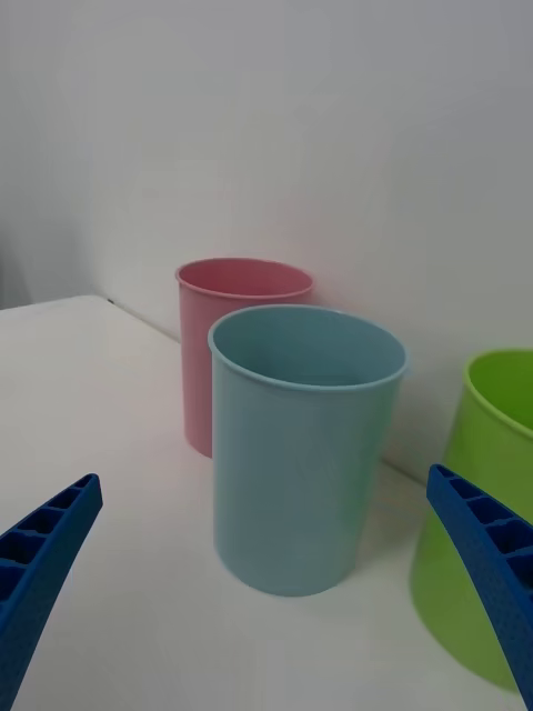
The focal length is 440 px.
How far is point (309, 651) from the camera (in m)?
0.345
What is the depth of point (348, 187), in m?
0.498
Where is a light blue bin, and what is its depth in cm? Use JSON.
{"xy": [300, 423], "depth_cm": 30.3}
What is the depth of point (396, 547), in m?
0.443
